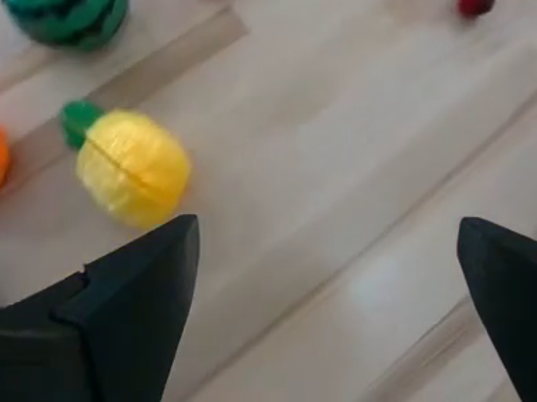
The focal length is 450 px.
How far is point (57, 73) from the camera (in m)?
0.260
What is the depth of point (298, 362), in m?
0.236
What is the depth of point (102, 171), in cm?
21.1
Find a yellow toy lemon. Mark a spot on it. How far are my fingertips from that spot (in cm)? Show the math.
Where the fingertips would meet: pixel (332, 235), depth: about 11.0 cm
Yellow toy lemon: pixel (131, 163), depth: about 21.0 cm
Ahead = object depth - fingertip depth = 21.0 - 11.0 = 10.0 cm
Right of the fingertips: about -8.4 cm
Down from the fingertips: about -1.6 cm
Total distance = sqrt(ahead^2 + right^2 + down^2) = sqrt(10.0^2 + (-8.4)^2 + (-1.6)^2) = 13.2 cm
